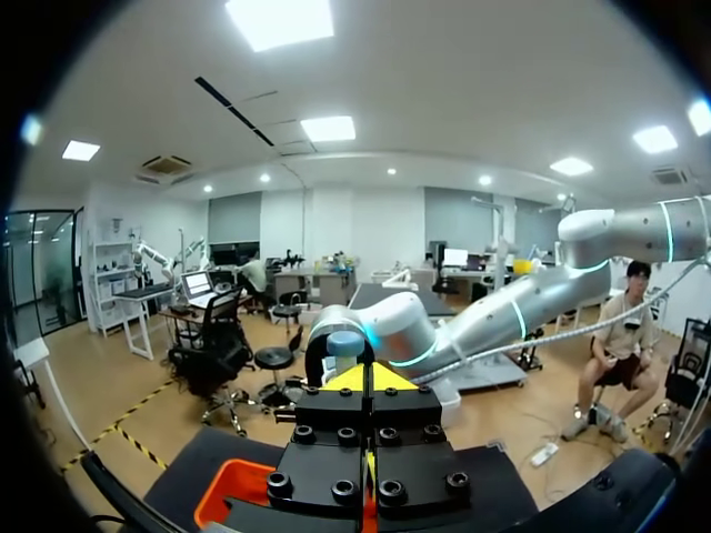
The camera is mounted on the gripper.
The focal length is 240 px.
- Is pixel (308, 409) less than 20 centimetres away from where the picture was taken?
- Yes
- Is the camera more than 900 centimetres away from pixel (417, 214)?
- No
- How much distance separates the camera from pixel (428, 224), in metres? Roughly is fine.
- 4.97 metres
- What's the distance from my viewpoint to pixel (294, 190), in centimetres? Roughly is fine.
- 484 centimetres
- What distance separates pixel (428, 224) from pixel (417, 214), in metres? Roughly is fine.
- 0.33 metres
